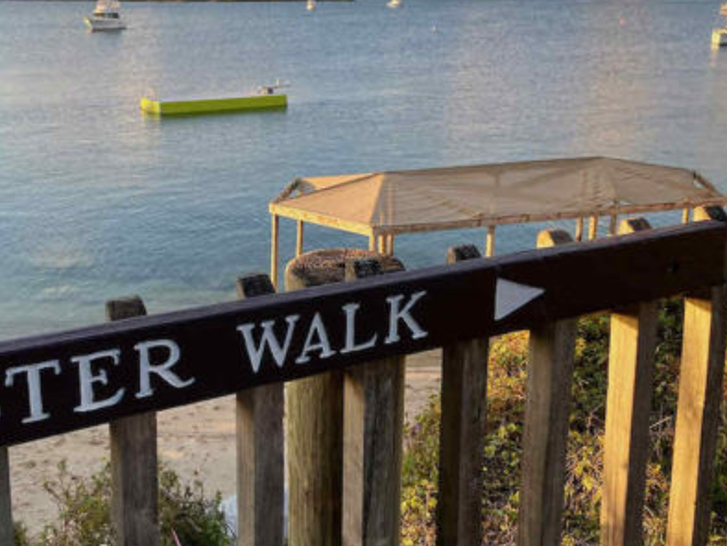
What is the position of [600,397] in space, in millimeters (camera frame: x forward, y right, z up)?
(5335, 1238, -649)

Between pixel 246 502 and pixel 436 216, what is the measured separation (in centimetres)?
1049

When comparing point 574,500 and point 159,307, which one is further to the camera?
point 159,307

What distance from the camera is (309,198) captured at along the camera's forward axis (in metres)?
12.9

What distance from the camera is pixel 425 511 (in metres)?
4.56

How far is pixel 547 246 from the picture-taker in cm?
198

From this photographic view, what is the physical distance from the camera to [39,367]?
1346 mm

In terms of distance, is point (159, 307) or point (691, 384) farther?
point (159, 307)

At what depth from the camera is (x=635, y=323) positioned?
2.11m

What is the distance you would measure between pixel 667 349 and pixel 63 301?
16799 millimetres

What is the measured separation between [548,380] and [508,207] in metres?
10.6

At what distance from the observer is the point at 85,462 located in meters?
10.4

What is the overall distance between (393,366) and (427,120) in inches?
1875

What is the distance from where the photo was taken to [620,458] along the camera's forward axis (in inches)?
85.3

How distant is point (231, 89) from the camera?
67118 mm

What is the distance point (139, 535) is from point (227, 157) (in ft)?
122

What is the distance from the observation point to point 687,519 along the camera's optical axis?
91.8 inches

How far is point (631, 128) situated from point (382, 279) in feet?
149

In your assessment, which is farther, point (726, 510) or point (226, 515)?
point (226, 515)

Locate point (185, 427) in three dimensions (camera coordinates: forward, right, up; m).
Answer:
(11.41, -2.07, -1.79)

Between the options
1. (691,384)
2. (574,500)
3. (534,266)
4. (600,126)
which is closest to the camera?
(534,266)

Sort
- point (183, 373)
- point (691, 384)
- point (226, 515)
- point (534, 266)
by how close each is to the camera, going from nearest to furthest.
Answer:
point (183, 373)
point (534, 266)
point (691, 384)
point (226, 515)

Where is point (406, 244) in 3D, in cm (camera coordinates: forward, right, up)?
(2338, 101, 69)
